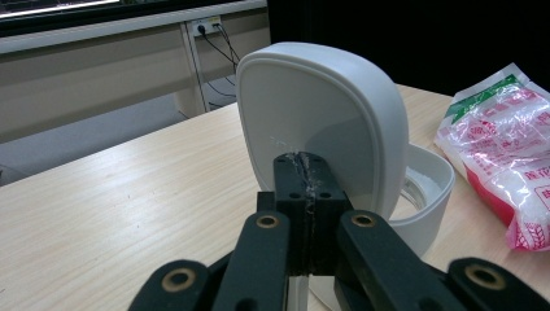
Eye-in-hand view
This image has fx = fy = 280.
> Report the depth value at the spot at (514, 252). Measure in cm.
22.0 centimeters
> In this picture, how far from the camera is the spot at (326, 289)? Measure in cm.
19.1 centimeters
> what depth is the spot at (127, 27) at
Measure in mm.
1311 millimeters
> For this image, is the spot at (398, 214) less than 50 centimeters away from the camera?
yes
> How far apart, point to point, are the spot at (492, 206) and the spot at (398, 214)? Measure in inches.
3.1 inches
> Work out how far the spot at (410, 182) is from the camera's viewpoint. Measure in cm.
17.8 centimeters
